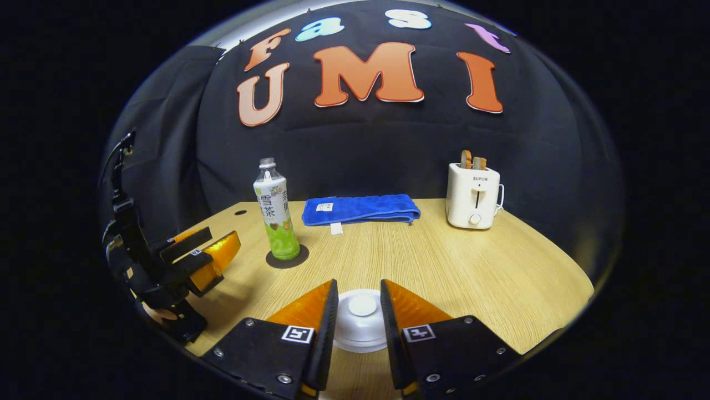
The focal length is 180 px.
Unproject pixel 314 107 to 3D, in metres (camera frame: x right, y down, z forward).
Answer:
(-0.119, -0.404, 0.485)

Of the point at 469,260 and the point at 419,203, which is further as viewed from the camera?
the point at 419,203

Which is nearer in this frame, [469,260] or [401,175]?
[469,260]

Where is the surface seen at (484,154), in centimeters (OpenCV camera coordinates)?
(44.8, -24.1, 45.8)

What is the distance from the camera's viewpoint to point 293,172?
0.634 meters

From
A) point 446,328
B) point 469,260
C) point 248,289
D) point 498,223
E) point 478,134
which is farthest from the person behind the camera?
point 478,134

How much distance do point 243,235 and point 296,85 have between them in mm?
565

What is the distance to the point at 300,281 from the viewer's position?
0.257 m

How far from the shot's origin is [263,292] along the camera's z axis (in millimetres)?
228

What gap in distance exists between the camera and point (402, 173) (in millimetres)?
566

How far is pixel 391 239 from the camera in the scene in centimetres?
37.9

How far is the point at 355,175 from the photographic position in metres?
0.601

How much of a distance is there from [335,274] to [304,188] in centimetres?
47.5

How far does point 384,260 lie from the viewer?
304 millimetres

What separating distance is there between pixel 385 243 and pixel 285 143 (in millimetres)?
516

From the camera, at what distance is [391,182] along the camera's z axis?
59.1 cm

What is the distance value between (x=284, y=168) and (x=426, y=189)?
517 mm

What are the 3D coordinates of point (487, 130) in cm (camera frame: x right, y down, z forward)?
(44.7, -32.2, 40.6)

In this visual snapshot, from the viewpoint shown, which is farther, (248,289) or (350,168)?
(350,168)

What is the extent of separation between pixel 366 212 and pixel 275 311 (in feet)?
1.173

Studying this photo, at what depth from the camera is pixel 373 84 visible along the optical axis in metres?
0.409

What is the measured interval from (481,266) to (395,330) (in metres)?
0.262

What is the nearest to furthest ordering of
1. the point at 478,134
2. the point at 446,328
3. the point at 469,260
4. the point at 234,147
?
the point at 446,328 < the point at 469,260 < the point at 478,134 < the point at 234,147
